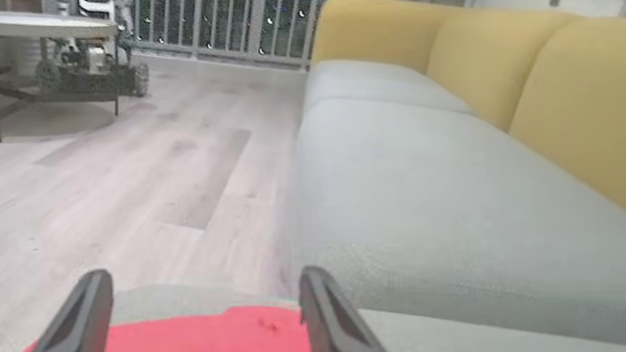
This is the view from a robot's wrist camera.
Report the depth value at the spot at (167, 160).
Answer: I'd say 1.88 m.
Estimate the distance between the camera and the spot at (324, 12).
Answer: The depth is 2.95 m.
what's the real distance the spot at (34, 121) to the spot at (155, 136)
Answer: It comes to 0.62 m.
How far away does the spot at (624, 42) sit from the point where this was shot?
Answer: Looks like 1.27 m.
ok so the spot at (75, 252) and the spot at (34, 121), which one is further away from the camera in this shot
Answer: That would be the spot at (34, 121).
